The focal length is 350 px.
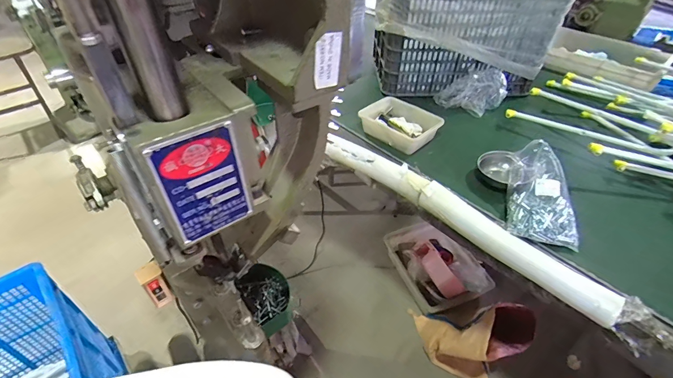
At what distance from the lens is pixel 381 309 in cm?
173.1

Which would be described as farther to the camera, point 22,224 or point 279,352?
point 22,224

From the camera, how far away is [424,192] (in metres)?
0.979

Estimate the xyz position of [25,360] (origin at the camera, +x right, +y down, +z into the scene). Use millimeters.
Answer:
(-1043, 577, 1161)

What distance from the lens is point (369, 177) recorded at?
1102 millimetres

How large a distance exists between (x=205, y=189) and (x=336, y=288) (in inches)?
60.96

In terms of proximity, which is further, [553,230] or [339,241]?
[339,241]

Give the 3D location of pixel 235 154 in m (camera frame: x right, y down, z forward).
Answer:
(-0.089, -0.031, 0.306)

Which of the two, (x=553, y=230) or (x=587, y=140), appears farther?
(x=587, y=140)

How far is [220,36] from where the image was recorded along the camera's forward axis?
37.6cm

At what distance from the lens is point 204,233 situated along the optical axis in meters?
0.332

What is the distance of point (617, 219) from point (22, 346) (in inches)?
75.17

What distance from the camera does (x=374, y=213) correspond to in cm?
227.1

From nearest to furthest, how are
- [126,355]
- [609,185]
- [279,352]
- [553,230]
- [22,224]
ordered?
[553,230], [609,185], [279,352], [126,355], [22,224]

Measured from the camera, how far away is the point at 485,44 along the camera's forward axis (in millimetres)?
1322

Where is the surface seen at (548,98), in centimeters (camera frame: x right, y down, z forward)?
(84.9, -36.3, 138.9)

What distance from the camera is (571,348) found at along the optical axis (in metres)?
1.504

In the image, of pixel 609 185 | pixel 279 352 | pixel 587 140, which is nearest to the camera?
pixel 609 185

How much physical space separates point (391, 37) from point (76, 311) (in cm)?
148.5

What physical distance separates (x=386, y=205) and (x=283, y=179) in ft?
6.067

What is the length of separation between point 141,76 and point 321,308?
1.612 meters

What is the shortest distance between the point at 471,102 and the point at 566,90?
0.435m

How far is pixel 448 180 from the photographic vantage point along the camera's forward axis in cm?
103.9
